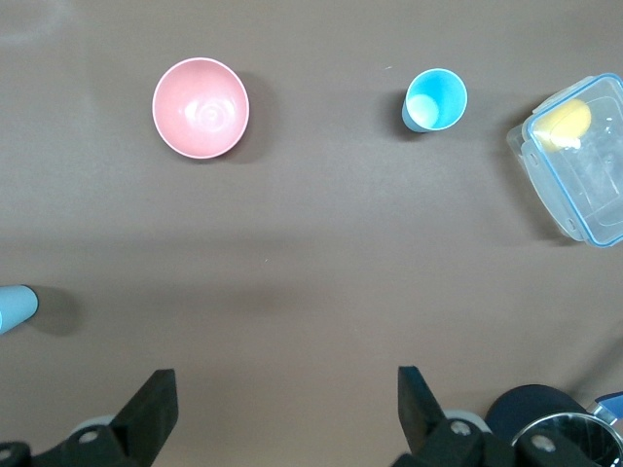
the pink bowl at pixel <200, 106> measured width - 13.2 centimetres.
